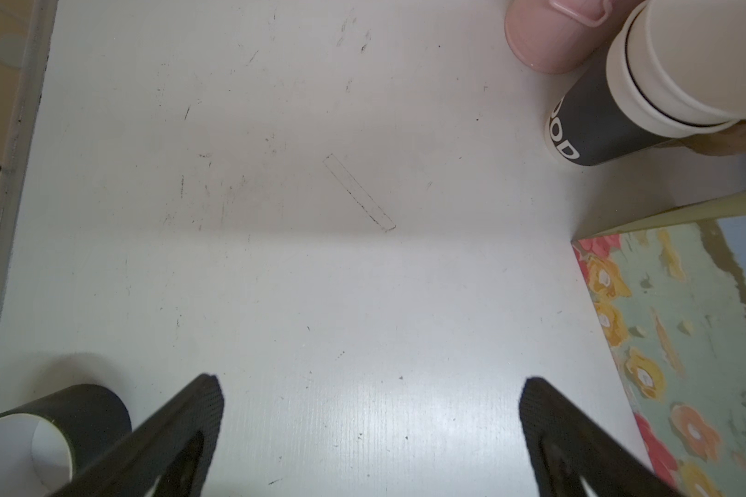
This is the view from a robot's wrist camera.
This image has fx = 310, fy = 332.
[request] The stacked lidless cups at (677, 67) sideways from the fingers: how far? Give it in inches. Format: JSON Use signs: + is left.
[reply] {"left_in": -7}
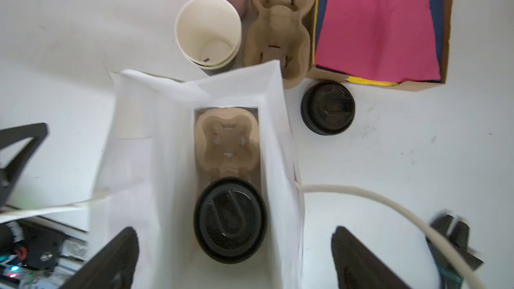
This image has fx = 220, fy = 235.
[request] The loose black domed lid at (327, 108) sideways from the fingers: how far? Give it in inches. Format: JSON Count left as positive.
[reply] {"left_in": -6}
